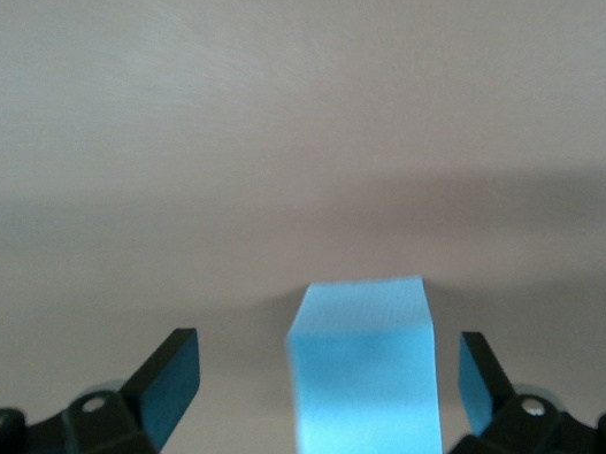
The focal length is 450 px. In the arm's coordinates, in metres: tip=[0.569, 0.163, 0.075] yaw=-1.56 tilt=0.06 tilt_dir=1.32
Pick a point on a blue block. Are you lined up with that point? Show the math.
Blue block: at (362, 362)
Spot straight below the gripper: (337, 326)
Error right in the picture ≈ 0.011 m
Error up in the picture ≈ -0.011 m
Picture right, in the arm's axes = (cos(yaw), sin(yaw)) = (cos(-1.56), sin(-1.56)) = (0.011, -1.000)
Picture up, in the arm's axes = (-sin(yaw), cos(yaw)) = (1.000, 0.011)
Move = error right × picture right + error up × picture up = 0.011 × (0.011, -1.000) + (-0.011) × (1.000, 0.011) = (-0.011, -0.011) m
Target = tip + move = (0.569, 0.163) + (-0.011, -0.011) = (0.558, 0.152) m
Length of the move = √((-0.011)² + (-0.011)²) = 0.016 m
Lined up (within 0.02 m)? 0.016 < 0.02, so yes
